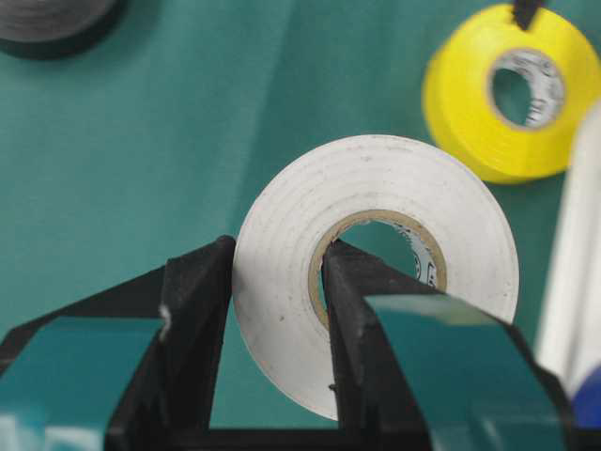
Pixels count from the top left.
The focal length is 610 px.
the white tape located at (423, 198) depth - 159 millimetres
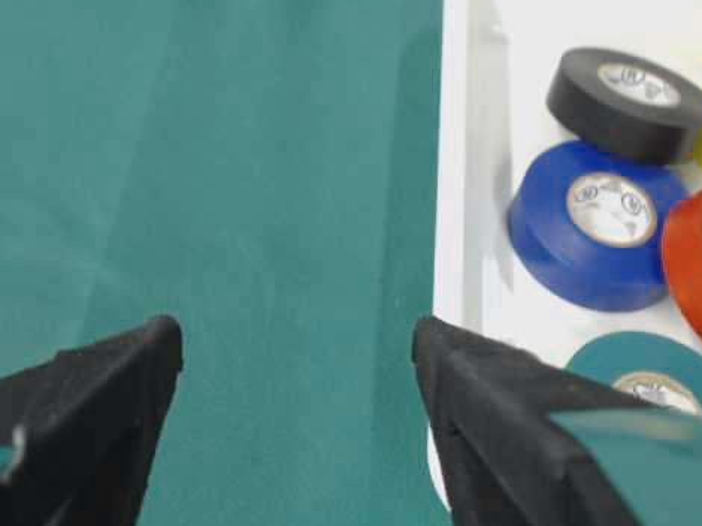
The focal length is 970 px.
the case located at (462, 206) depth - 353 millimetres
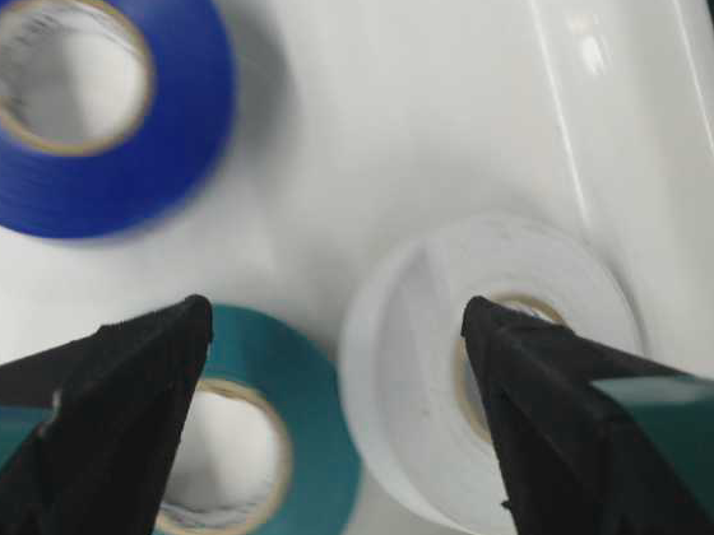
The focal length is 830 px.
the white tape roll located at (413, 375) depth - 199 millimetres
